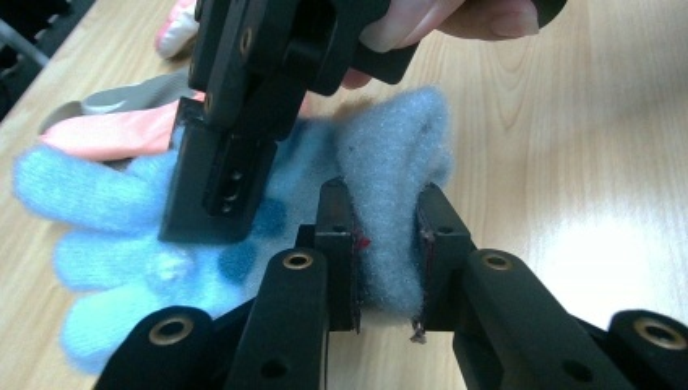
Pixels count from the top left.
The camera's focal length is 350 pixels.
What depth does the camera see the blue glove at (122, 244) at? Roughly is fine. About 106 millimeters
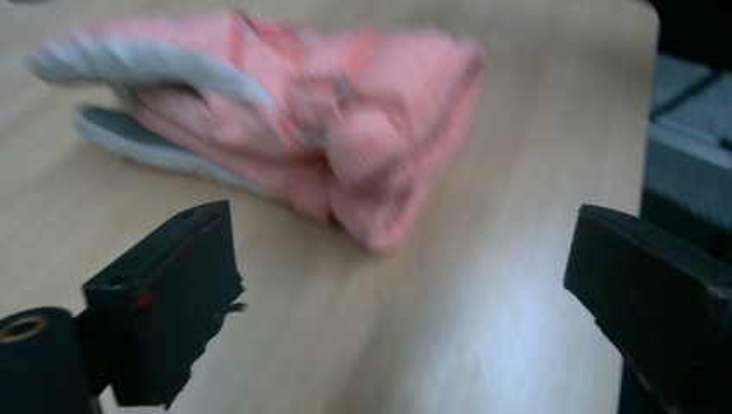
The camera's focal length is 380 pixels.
What depth does the camera see the gloves at (346, 130) at? Roughly is fine. About 142 millimeters
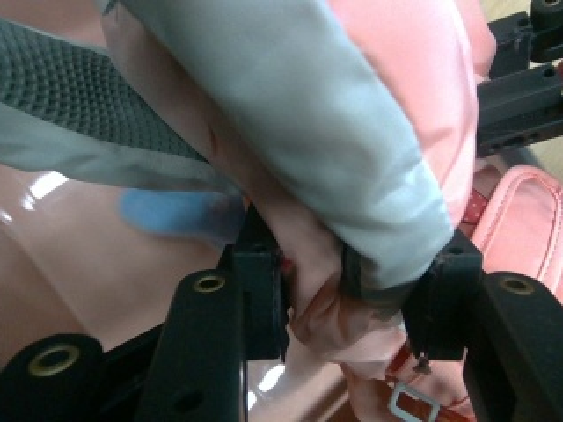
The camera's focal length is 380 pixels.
What depth does the camera see point (185, 203) at? Roughly is fine. About 194 millimeters
